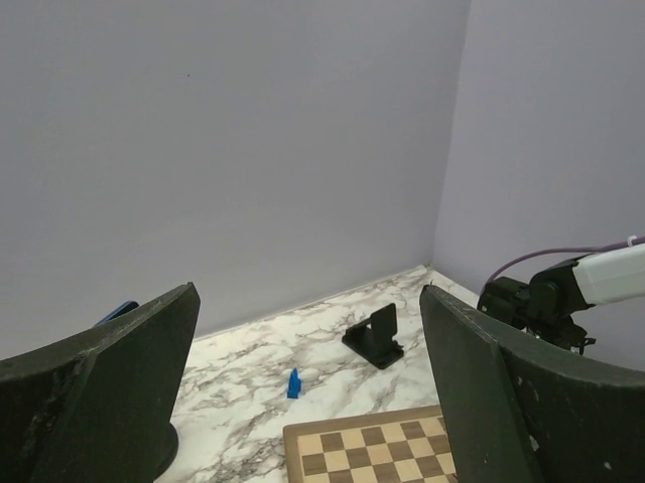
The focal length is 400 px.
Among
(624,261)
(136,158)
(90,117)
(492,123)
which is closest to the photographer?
(624,261)

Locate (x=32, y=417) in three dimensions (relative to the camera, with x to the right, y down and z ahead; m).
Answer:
(-0.049, 0.029, 0.066)

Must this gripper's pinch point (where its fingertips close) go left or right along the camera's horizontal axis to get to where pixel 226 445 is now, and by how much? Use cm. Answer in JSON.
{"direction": "left", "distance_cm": 14.1}

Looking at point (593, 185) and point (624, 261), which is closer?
point (624, 261)

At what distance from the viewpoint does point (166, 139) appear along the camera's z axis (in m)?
0.635

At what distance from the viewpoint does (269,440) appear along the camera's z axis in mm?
592

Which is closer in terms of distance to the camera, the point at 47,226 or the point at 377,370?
the point at 47,226

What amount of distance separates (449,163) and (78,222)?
829mm

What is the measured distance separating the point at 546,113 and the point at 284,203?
55.4cm

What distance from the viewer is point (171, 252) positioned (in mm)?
710

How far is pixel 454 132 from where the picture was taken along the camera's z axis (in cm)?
97.5

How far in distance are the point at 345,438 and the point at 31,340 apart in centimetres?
53.0

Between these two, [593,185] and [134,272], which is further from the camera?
[593,185]

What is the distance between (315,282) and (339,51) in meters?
0.490

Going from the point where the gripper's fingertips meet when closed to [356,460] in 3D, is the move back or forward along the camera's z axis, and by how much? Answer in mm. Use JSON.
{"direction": "forward", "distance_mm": 390}

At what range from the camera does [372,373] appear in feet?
2.382

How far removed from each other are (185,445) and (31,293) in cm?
33.9

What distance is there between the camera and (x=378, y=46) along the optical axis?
777 mm

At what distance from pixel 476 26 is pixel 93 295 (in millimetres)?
943

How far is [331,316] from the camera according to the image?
88.4cm

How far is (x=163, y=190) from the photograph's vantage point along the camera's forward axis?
66.3 centimetres

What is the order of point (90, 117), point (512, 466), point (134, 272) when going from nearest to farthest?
point (512, 466) < point (90, 117) < point (134, 272)

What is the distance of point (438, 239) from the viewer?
1100 millimetres

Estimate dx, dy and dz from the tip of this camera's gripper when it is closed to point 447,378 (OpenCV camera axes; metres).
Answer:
(0.043, 0.021, -0.031)

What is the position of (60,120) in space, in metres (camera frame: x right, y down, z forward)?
(-0.373, -0.179, 0.551)

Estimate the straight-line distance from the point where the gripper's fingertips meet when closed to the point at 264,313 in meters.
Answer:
0.752

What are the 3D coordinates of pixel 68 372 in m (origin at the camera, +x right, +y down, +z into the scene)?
(-0.049, 0.024, 0.075)
